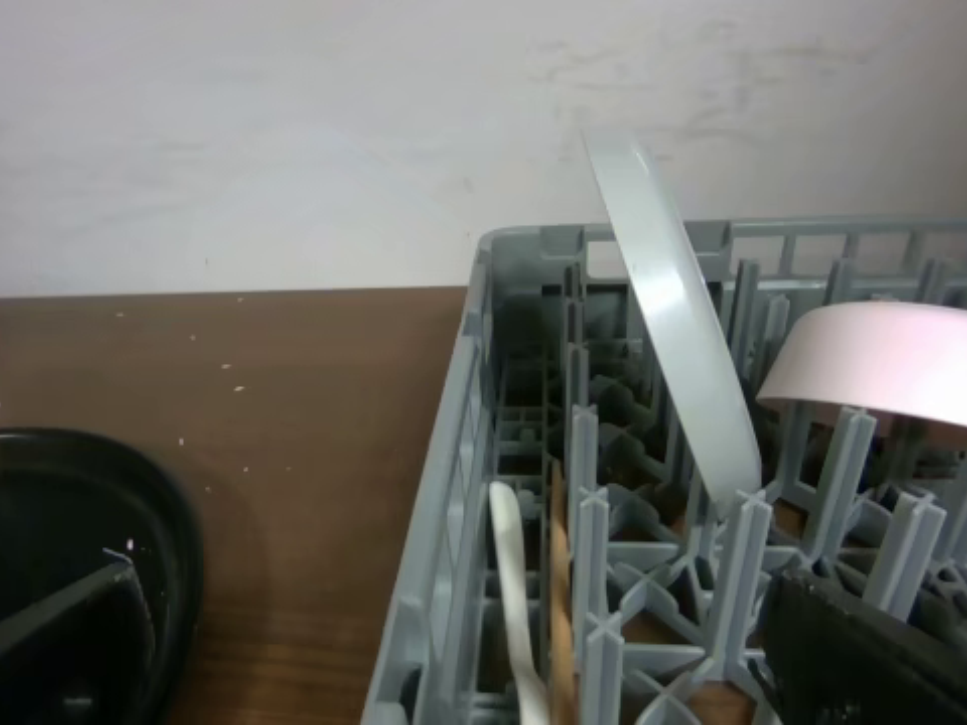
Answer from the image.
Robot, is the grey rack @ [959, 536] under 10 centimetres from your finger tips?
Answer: no
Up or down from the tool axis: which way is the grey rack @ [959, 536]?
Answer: down
